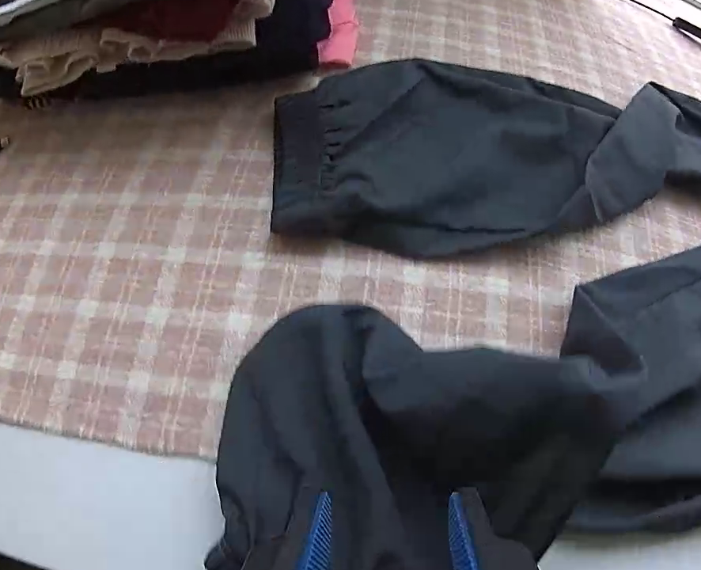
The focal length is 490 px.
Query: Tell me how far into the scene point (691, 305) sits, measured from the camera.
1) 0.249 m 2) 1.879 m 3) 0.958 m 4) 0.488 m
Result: 1
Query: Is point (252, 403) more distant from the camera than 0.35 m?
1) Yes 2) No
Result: 2
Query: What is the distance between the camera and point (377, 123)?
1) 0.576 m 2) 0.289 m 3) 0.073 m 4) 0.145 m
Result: 2
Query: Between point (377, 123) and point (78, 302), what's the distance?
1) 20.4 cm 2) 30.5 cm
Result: 1
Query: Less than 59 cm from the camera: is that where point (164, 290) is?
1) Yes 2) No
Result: 1
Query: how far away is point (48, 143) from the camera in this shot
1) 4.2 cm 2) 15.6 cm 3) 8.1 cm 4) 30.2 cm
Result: 4
